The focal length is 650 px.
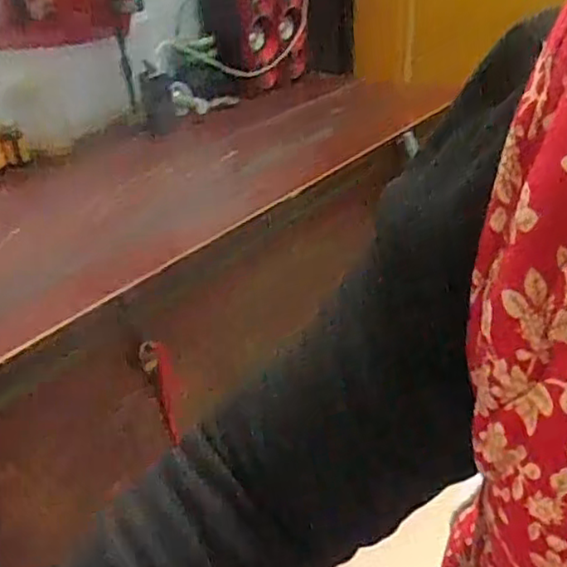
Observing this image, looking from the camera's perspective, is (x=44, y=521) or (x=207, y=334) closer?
(x=44, y=521)

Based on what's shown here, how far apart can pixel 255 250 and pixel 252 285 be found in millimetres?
56

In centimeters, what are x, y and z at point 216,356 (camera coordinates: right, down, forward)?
(-10.6, 11.7, 102.2)

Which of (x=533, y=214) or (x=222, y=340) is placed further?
(x=222, y=340)

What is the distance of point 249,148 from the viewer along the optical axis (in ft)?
4.543

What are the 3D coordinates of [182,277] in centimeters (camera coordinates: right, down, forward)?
(-14.7, -0.9, 94.4)

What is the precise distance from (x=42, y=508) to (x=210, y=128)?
902 mm

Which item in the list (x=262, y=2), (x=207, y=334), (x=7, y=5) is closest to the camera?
(x=207, y=334)

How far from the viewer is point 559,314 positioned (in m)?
0.172

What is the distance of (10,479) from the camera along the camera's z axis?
841 mm

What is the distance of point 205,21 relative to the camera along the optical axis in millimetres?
1797

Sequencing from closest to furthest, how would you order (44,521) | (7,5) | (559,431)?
1. (559,431)
2. (44,521)
3. (7,5)

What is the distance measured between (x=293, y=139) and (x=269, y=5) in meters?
0.441

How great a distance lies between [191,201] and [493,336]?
107.8cm

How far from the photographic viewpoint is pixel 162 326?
3.096 ft

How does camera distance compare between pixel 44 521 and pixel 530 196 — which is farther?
pixel 44 521

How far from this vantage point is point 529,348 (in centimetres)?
17.9

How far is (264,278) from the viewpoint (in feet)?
3.430

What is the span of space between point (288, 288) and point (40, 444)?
17.94 inches

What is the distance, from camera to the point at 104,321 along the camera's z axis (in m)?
0.874

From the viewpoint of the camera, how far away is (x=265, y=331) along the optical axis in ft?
3.556

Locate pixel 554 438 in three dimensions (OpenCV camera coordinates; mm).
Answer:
(73, 42, 172)

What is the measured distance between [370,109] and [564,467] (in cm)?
147.2
